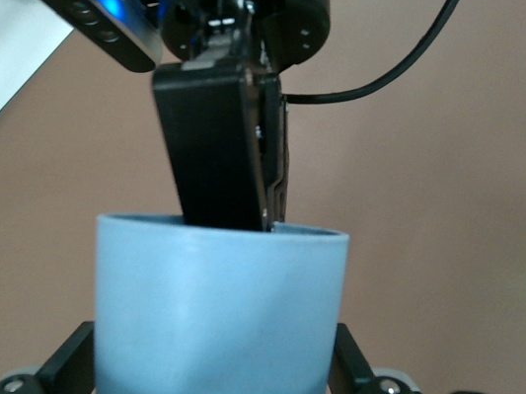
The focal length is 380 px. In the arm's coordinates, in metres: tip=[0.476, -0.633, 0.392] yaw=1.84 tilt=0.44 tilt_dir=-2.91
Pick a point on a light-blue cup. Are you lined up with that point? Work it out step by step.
Light-blue cup: at (216, 319)
Where the gripper would land: (213, 345)
Gap right in the picture ≈ 0.004 m
Gap up in the picture ≈ 0.007 m
Picture right, in the arm's axes = (cos(yaw), sin(yaw)) = (cos(1.84), sin(1.84)) = (-0.266, 0.964)
Picture up, in the arm's axes = (-sin(yaw), cos(yaw)) = (-0.964, -0.266)
Move = gap right × picture right + gap up × picture up = 0.004 × (-0.266, 0.964) + 0.007 × (-0.964, -0.266) = (-0.008, 0.002) m
Target = tip + move = (0.476, -0.633) + (-0.008, 0.002) = (0.468, -0.631) m
Length of the move = √((-0.008)² + 0.002²) = 0.008 m
Lined up (within 0.02 m)? 0.008 < 0.02, so yes
